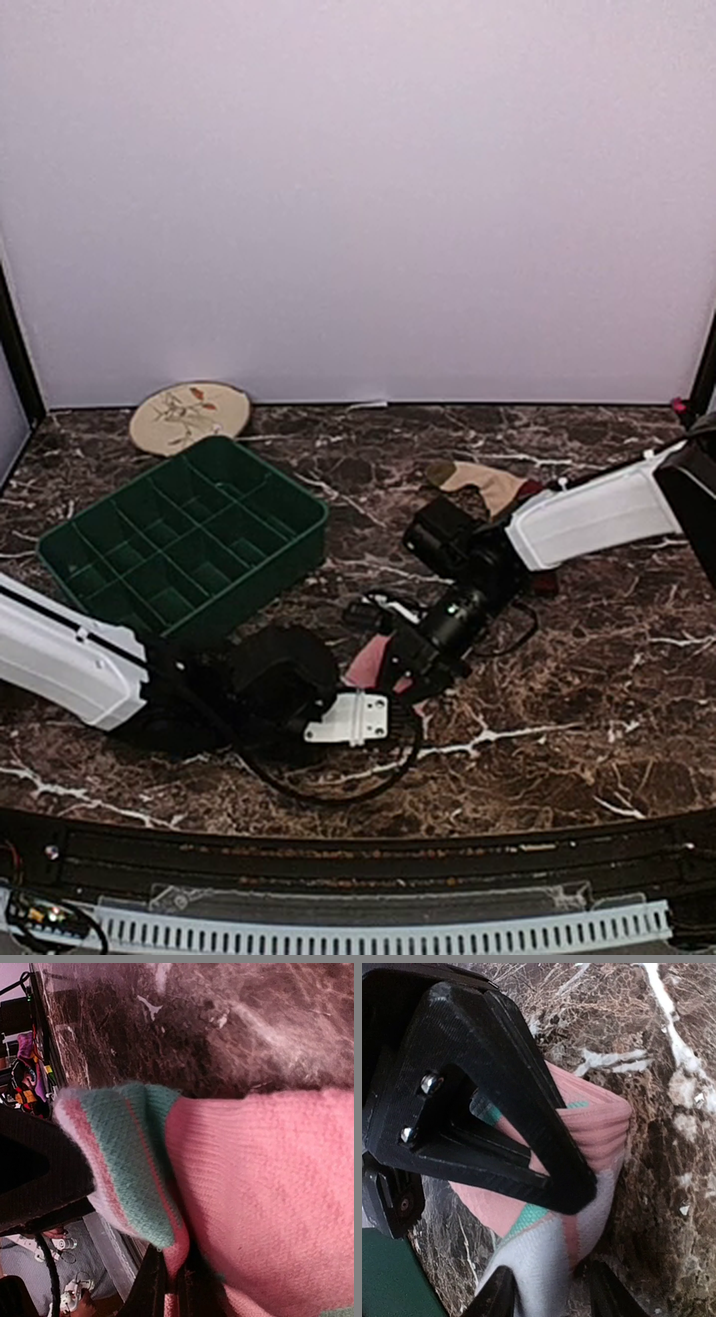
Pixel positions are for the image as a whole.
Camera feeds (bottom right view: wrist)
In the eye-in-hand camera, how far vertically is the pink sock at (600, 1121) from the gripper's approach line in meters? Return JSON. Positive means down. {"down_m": -0.060}
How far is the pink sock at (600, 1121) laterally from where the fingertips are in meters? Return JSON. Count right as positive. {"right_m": 0.015}
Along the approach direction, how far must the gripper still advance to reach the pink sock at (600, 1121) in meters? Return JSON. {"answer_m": 0.012}
